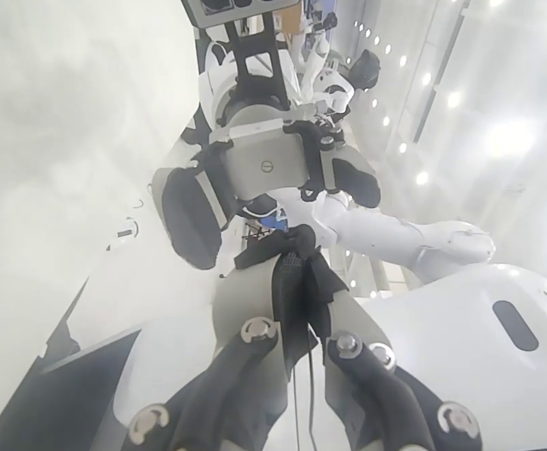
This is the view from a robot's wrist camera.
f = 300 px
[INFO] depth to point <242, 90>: 0.26 m
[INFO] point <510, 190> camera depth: 4.05 m
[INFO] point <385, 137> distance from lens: 6.58 m
